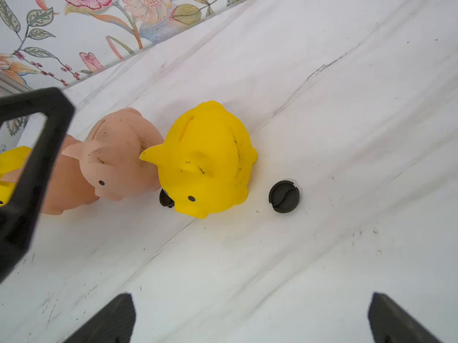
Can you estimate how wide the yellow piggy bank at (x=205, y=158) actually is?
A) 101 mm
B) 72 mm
A
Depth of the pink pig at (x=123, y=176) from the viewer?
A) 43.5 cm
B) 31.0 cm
B
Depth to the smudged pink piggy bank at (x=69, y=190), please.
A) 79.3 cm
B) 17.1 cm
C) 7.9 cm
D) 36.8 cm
D
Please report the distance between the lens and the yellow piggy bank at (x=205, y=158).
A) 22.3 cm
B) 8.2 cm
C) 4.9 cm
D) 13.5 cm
A
